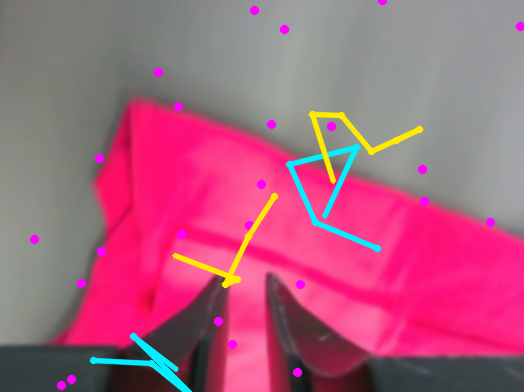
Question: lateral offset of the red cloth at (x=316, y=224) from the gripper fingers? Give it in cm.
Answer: 4.7 cm to the right

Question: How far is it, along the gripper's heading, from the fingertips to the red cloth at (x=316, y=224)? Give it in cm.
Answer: about 9.1 cm

